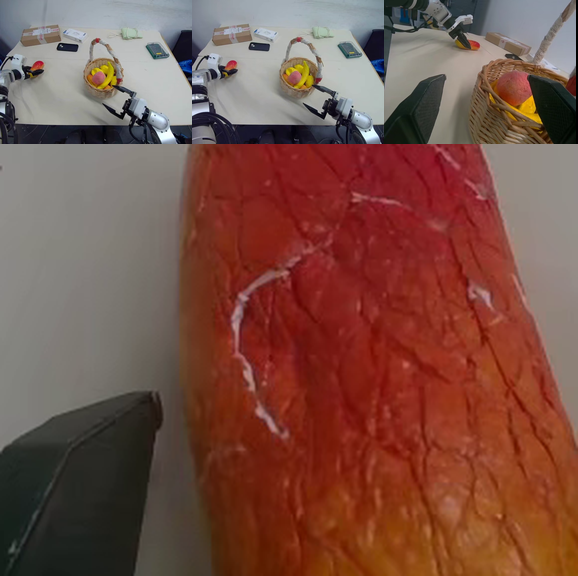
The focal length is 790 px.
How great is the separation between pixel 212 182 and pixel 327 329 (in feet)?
0.089

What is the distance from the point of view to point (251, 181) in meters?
0.091

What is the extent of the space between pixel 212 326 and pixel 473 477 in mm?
32

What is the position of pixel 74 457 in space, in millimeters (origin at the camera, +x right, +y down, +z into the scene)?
(-19, 9, 72)

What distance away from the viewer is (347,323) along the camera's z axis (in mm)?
79

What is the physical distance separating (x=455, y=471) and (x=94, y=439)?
0.034 m

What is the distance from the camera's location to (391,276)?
8.1 centimetres

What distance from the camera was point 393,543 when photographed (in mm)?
68

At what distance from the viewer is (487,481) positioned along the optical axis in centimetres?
7.1

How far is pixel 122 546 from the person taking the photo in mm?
79

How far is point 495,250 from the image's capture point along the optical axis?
89 mm

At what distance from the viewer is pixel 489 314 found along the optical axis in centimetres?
8.2

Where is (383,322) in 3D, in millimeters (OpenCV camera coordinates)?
(10, -4, 78)

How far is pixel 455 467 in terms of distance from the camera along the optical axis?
0.233ft

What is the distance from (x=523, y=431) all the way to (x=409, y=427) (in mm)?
12

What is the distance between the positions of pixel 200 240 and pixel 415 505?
41 millimetres

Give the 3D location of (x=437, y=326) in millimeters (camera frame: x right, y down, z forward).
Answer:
(15, -3, 79)
